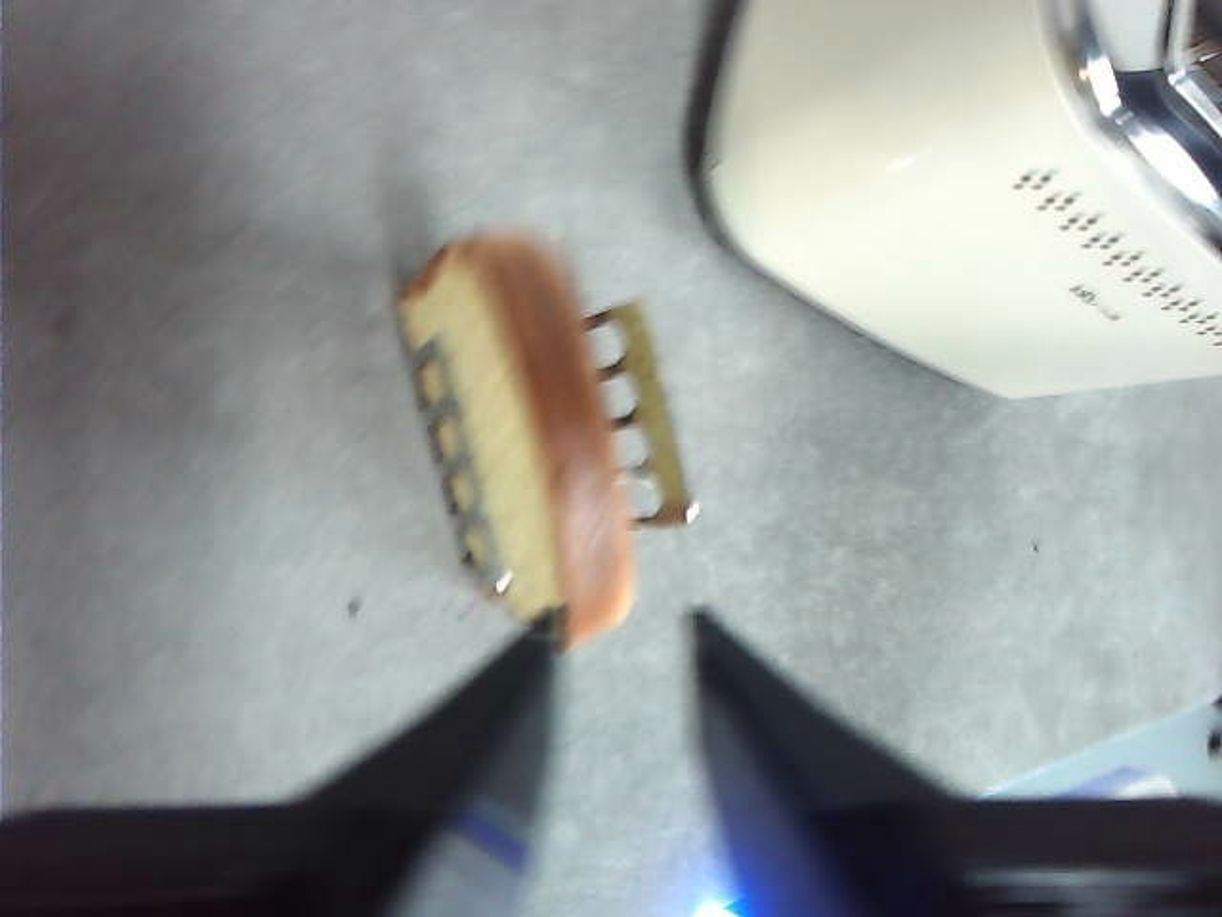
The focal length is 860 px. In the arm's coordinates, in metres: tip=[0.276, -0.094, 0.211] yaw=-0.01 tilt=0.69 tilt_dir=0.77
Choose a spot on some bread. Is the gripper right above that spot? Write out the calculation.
Bread: pixel (520, 432)
Where the gripper would land: (330, 601)
Error right in the picture ≈ 0.022 m
Error up in the picture ≈ 0.046 m
Picture right, in the arm's axes = (cos(yaw), sin(yaw)) = (cos(-0.01), sin(-0.01)) = (1.000, -0.010)
Picture up, in the arm's axes = (-sin(yaw), cos(yaw)) = (0.010, 1.000)
Move = error right * picture right + error up * picture up = 0.022 * (1.000, -0.010) + 0.046 * (0.010, 1.000) = (0.022, 0.046) m
New position = tip + move = (0.276, -0.094) + (0.022, 0.046) = (0.298, -0.048) m
Distance to move = sqrt(0.022^2 + 0.046^2) = 0.051 m
Lined up (within 0.02 m)? 0.051 >= 0.02, so no
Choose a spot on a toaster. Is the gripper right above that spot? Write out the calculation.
Toaster: pixel (917, 191)
Where the gripper would land: (330, 601)
Error right in the picture ≈ 0.164 m
Error up in the picture ≈ 0.138 m
Picture right, in the arm's axes = (cos(yaw), sin(yaw)) = (cos(-0.01), sin(-0.01)) = (1.000, -0.010)
Picture up, in the arm's axes = (-sin(yaw), cos(yaw)) = (0.010, 1.000)
Move = error right * picture right + error up * picture up = 0.164 * (1.000, -0.010) + 0.138 * (0.010, 1.000) = (0.165, 0.136) m
New position = tip + move = (0.276, -0.094) + (0.165, 0.136) = (0.441, 0.042) m
Distance to move = sqrt(0.165^2 + 0.136^2) = 0.214 m
Lined up (within 0.02 m)? 0.214 >= 0.02, so no
